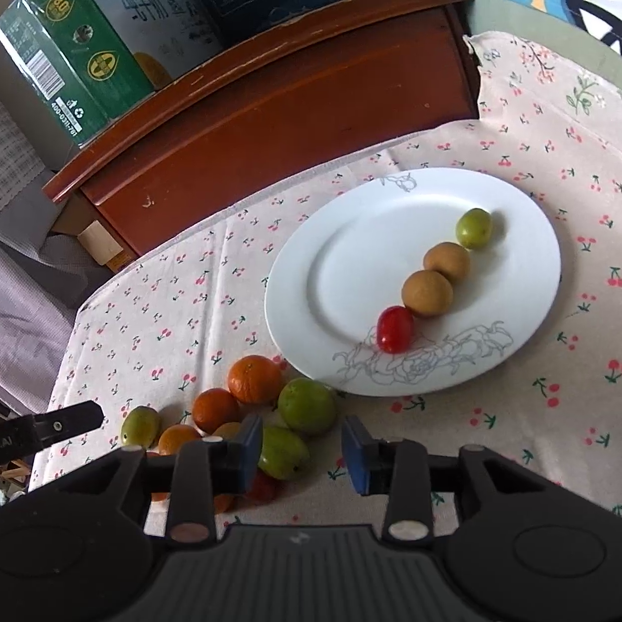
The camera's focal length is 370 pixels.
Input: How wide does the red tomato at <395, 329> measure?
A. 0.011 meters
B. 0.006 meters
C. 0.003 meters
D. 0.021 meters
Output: D
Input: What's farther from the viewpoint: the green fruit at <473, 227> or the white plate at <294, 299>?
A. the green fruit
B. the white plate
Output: B
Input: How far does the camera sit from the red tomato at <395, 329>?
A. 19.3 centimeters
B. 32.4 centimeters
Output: A
